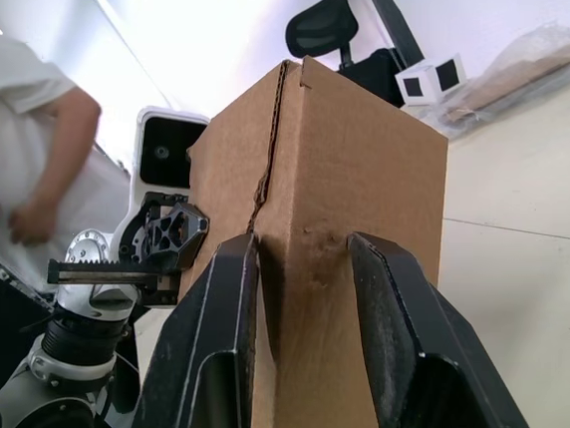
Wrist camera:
Q1. Is point (19,82) less than 200 centimeters from the camera? Reply YES or NO.
A1. YES.

Q2. Is point (90,384) less than 43 centimeters from the camera? Reply YES or NO.
A2. YES.

Q3. Is point (97,250) less than 60 centimeters from the camera? Reply YES or NO.
A3. YES.

